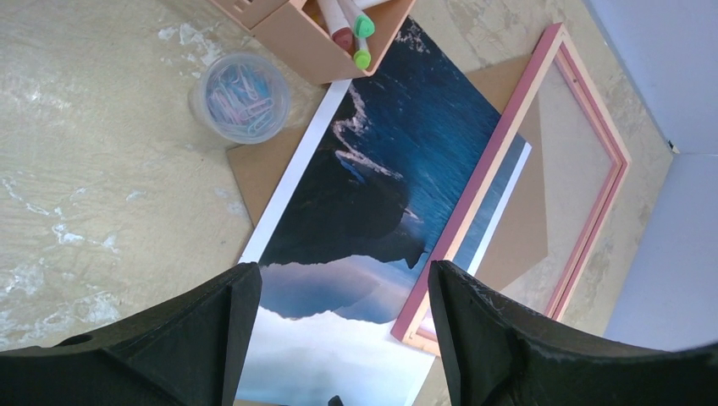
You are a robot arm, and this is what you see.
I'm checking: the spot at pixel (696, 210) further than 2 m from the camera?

nope

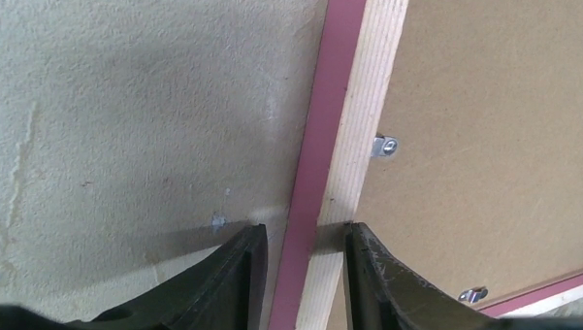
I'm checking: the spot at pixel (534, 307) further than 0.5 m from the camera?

nope

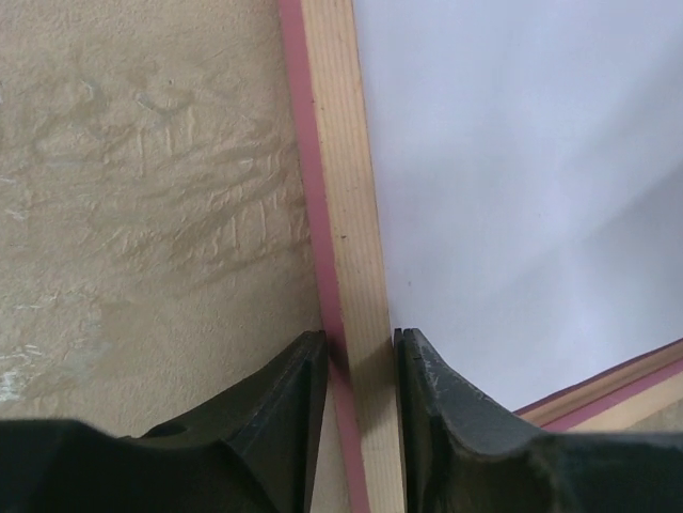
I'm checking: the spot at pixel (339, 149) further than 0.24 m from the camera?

nope

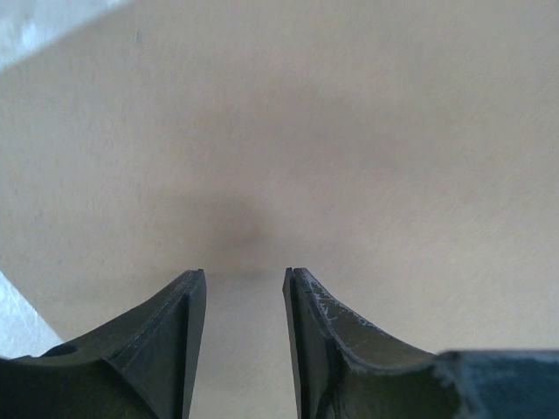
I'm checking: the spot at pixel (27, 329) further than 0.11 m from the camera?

yep

